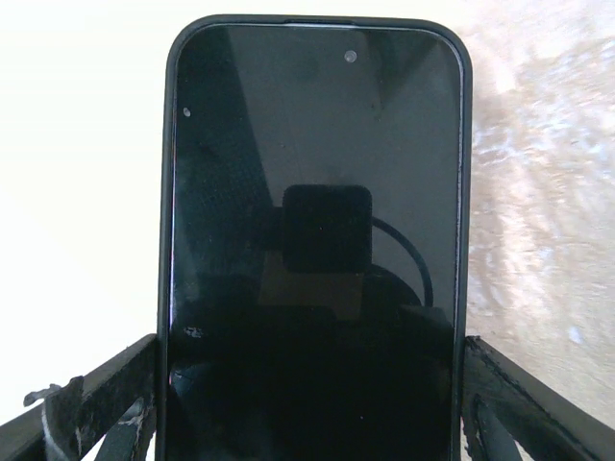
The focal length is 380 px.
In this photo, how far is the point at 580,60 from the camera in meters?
0.128

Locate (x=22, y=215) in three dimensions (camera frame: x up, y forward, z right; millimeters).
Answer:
(4, 120, -90)

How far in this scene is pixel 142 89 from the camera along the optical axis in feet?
0.409

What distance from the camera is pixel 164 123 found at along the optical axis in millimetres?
92

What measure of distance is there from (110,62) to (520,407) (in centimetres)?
14.9

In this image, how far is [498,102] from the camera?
126mm

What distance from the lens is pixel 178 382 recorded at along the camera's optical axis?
0.303ft

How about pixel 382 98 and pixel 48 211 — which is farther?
pixel 48 211

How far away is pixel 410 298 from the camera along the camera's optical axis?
0.303 ft

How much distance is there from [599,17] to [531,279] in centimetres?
9.4

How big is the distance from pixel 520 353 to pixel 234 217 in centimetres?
9.9

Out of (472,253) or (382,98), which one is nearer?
(382,98)

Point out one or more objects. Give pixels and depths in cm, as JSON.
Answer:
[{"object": "phone", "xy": [312, 193], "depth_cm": 9.2}]

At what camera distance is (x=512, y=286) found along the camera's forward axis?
0.396ft

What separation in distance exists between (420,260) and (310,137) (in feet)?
0.131

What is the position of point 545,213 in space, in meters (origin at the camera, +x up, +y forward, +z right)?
(0.005, 0.123, 0.079)

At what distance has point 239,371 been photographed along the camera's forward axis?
93mm
